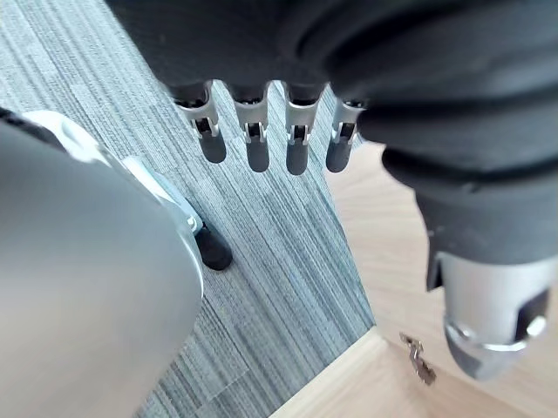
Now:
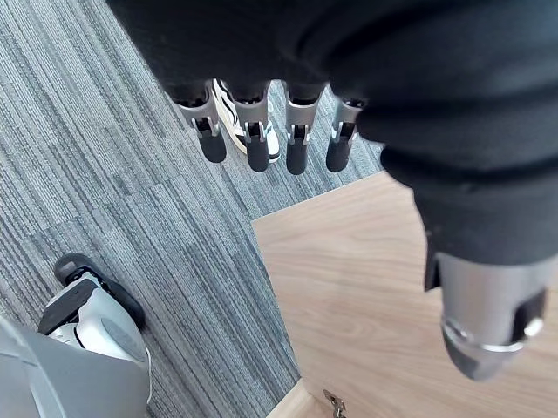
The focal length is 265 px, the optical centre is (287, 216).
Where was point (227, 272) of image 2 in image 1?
[300, 220]
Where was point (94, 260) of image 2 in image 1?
[192, 204]
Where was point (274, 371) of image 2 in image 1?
[347, 315]
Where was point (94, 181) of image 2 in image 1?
[187, 136]
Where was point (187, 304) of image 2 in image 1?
[267, 246]
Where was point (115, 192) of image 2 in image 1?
hidden
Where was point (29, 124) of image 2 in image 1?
[134, 89]
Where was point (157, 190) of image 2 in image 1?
[237, 143]
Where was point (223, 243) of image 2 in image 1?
[296, 193]
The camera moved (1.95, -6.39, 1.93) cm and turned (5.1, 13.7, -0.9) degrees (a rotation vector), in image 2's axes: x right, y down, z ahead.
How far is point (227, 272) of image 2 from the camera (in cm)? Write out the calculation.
In image 1: (300, 220)
Lens distortion: small
Corrected for the turn = (300, 220) rotated by (-5.1, -13.7, 0.9) degrees = (236, 244)
Shift in y = 244 - 272 = -28 px
Pixels from centre = 244 - 216 = 28 px
Depth = (focal length × move down - pixels from centre × move ahead) / shift = (265 × (-6.39) - 28 × 1.93) / (-28) = (-1693.35 - 54.04) / (-28) = -1747.39 / (-28) = 62.4 cm
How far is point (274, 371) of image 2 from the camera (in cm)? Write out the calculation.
In image 1: (347, 315)
Lens distortion: small
Corrected for the turn = (347, 315) rotated by (-5.1, -13.7, 0.9) degrees = (282, 341)
Shift in y = 341 - 371 = -30 px
Pixels from centre = 341 - 216 = 125 px
Depth = (focal length × move down - pixels from centre × move ahead) / shift = (265 × (-6.39) - 125 × 1.93) / (-30) = (-1693.35 - 241.25) / (-30) = -1934.6 / (-30) = 64.5 cm
